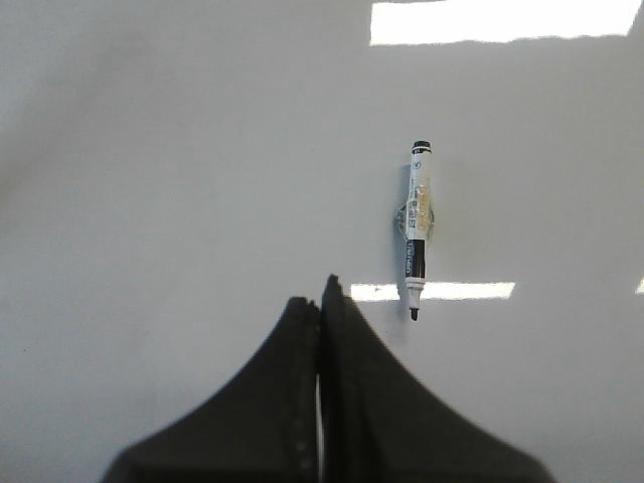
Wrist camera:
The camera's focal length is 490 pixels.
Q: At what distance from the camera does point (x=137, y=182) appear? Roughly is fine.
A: 40 centimeters
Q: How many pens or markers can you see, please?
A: Just one.
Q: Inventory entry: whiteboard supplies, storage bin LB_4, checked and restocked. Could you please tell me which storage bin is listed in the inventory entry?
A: LB_4
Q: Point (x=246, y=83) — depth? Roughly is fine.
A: 43 centimeters
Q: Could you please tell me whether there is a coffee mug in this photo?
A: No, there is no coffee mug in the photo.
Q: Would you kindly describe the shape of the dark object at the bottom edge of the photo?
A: It is roughly triangular, narrowing to a point at the top.
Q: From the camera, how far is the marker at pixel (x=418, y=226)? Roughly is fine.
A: 37 centimeters
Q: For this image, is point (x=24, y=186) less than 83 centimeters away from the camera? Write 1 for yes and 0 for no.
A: 1
